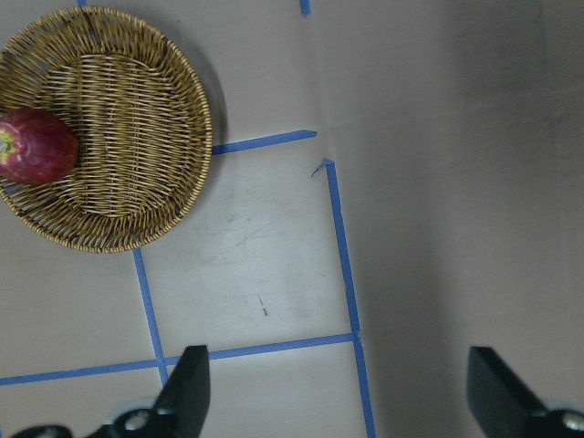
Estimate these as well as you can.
Query: How far away from the viewer does point (236, 195) sit? Roughly is fine.
Result: 0.48 m
Query: Range to the basket at (128, 119)? Roughly is fine.
Result: 0.47 m
Query: depth from camera for point (381, 256)
Roughly is fine.
Result: 0.48 m
Query: Does point (455, 79) appear deeper in the image than point (82, 403)? Answer yes or no.
Result: No
Query: I'm trying to tell which is farther from the camera, point (188, 95) or point (276, 375).
Result: Point (276, 375)
Query: How far is point (407, 322) from me, looking through this camera? Roughly is fine.
Result: 0.50 m
Query: dist the basket at (128, 119) to point (188, 95)? Roughly is fine.
Result: 0.08 m
